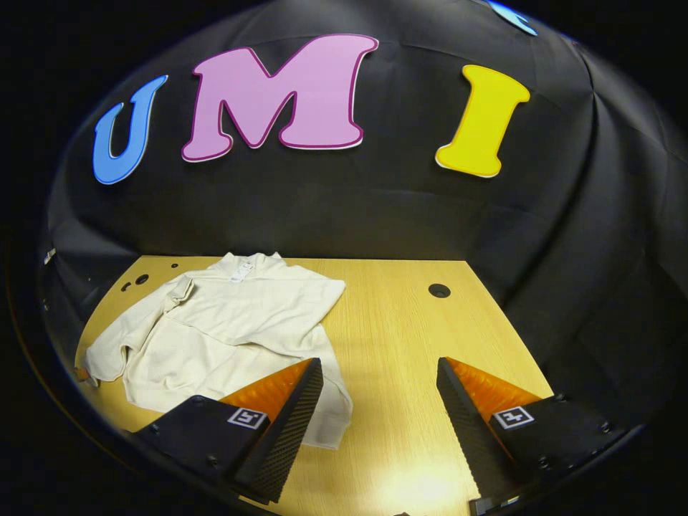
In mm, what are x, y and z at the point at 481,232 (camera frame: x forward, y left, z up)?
(558, -382, 85)

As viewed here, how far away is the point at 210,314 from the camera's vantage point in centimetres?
40.1

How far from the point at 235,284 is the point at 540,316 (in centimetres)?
89.1

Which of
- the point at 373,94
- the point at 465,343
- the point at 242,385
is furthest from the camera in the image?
the point at 465,343

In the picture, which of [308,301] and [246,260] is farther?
[246,260]

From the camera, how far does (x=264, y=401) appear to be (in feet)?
0.289

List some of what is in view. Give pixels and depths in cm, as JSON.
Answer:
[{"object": "light wooden table", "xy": [406, 337], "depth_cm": 39.4}]

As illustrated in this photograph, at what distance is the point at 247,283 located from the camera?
50.5 cm

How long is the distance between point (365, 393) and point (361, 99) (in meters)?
0.554

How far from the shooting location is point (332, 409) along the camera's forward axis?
258mm

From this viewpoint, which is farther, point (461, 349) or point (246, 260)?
point (246, 260)

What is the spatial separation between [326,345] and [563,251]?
696mm

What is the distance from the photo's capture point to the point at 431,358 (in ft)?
1.134

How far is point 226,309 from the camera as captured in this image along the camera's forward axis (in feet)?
1.378

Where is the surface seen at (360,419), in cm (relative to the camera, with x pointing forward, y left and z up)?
(24.9, -1.2, -25.7)

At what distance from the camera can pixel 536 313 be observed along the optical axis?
52.9cm

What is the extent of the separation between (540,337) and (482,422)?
2.559 ft

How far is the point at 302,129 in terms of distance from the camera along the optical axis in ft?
1.161
